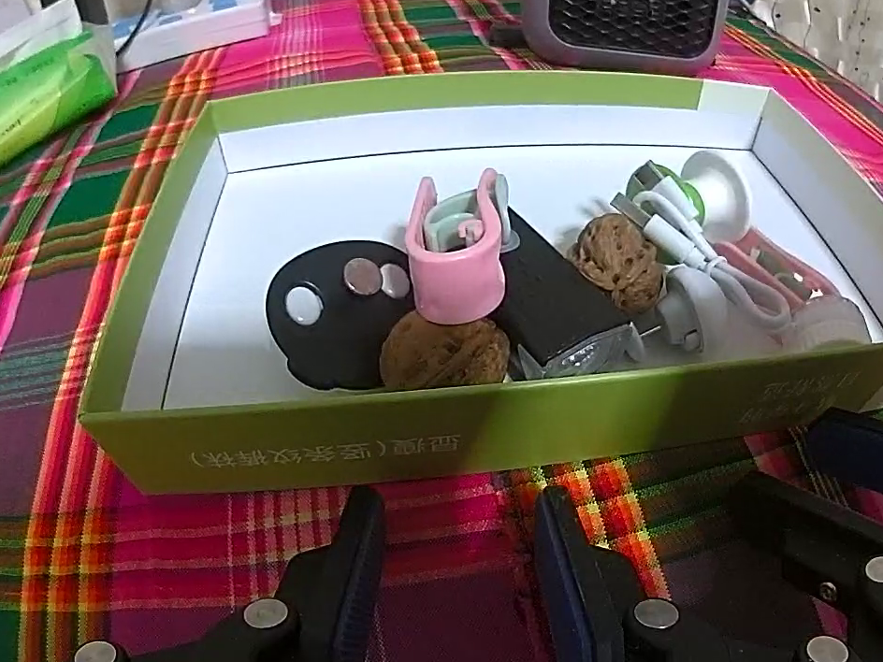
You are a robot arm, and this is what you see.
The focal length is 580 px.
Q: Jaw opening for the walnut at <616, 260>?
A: 0.028 m.
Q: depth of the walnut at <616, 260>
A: 0.144 m.
